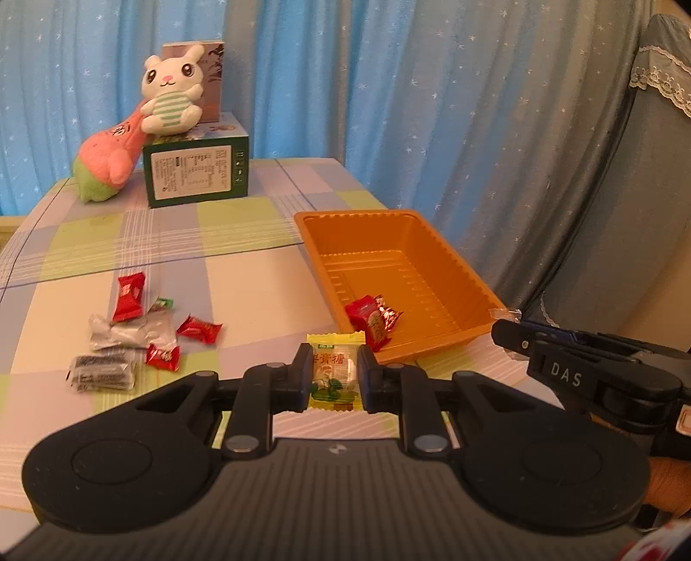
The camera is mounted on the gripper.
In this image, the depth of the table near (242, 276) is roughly 0.447 m.
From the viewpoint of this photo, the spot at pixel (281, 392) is 0.094 m away.
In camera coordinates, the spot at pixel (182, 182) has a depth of 0.546 m.
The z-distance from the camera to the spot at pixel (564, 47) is 0.664 m.
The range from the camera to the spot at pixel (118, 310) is 0.339 m.
